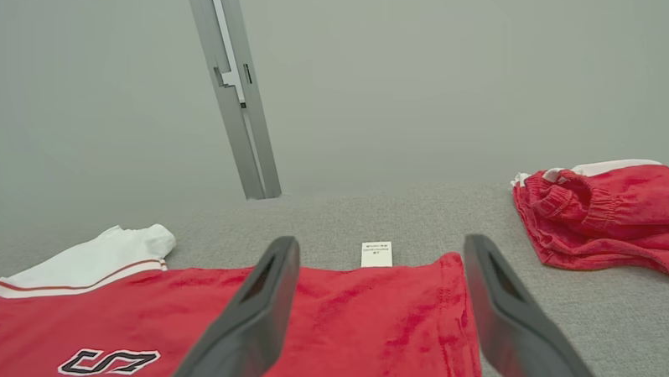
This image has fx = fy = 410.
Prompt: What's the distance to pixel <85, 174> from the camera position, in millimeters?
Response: It's roughly 900 millimeters from the lens.

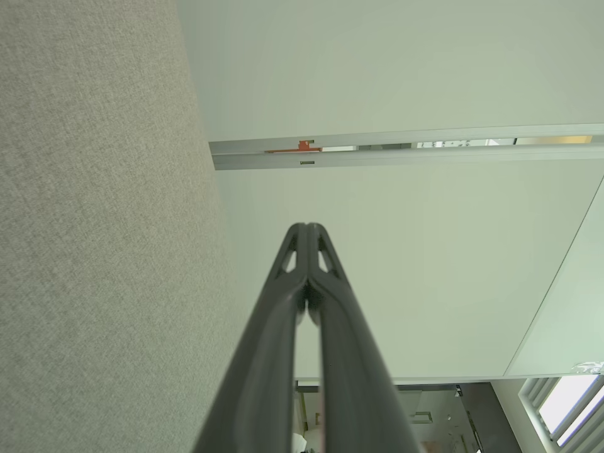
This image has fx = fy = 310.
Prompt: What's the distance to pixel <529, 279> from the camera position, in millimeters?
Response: It's roughly 929 millimeters from the lens.

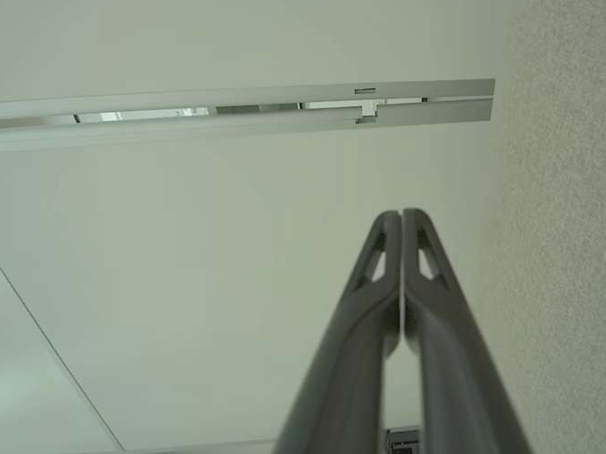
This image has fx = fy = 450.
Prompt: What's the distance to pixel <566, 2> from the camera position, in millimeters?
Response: It's roughly 225 millimeters from the lens.

